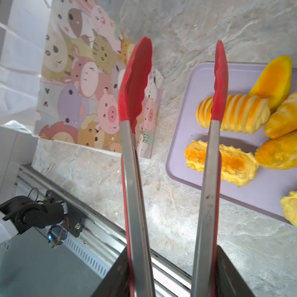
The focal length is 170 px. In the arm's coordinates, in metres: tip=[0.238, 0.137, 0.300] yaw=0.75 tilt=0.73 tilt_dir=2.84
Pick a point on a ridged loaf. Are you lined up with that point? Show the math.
Ridged loaf: at (241, 116)
Going straight down, the gripper lands at: (169, 255)
Offset right in the picture ≈ 0.044 m
Offset up in the picture ≈ 0.150 m
Picture right, in the arm's axes = (cos(yaw), sin(yaw)) = (cos(0.75), sin(0.75)) = (0.732, 0.682)
Picture up, in the arm's axes = (-sin(yaw), cos(yaw)) = (-0.682, 0.732)
Move = offset right × picture right + offset up × picture up = 0.044 × (0.732, 0.682) + 0.150 × (-0.682, 0.732) = (-0.070, 0.140) m
New position = tip + move = (0.238, 0.137) + (-0.070, 0.140) = (0.168, 0.277) m
Length of the move = √((-0.070)² + 0.140²) = 0.157 m
Lined up (within 0.02 m)? 0.157 ≥ 0.02, so no
